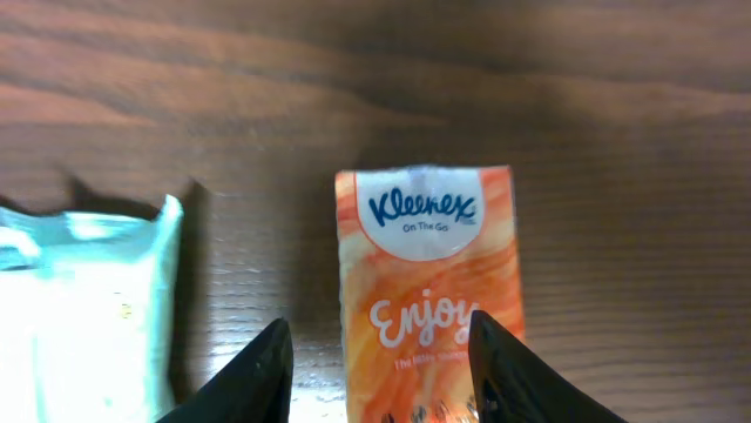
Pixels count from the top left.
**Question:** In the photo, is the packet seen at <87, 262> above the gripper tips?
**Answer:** Yes.

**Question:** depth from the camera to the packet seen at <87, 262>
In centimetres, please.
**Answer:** Approximately 10.0 centimetres.

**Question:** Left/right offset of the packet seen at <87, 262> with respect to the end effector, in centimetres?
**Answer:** 7.5 centimetres to the left.

